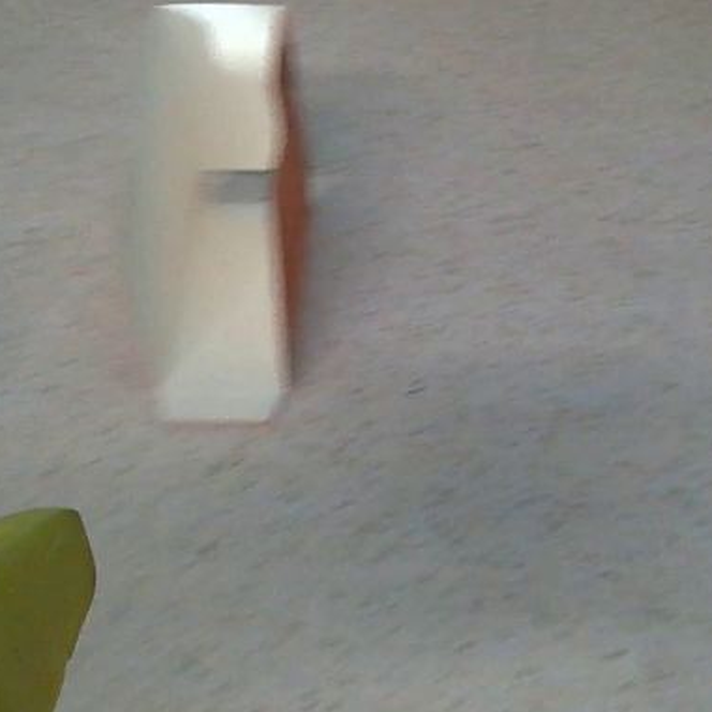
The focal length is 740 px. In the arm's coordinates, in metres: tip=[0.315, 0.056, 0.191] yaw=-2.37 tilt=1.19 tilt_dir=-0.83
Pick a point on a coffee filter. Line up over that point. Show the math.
Coffee filter: pixel (214, 220)
Where the gripper would land: below the picture
Gap right in the picture: about -0.104 m
Gap up in the picture: about 0.225 m
Picture right, in the arm's axes = (cos(yaw), sin(yaw)) = (cos(-2.37), sin(-2.37)) = (-0.717, -0.697)
Picture up, in the arm's axes = (-sin(yaw), cos(yaw)) = (0.697, -0.717)
Move = gap right * picture right + gap up * picture up = -0.104 * (-0.717, -0.697) + 0.225 * (0.697, -0.717) = (0.231, -0.089) m
Goal = tip + move = (0.315, 0.056) + (0.231, -0.089) = (0.546, -0.033) m
Length of the move = sqrt(0.231^2 + (-0.089)^2) = 0.248 m
Lined up before moving (within 0.02 m)? 0.248 >= 0.02, so no
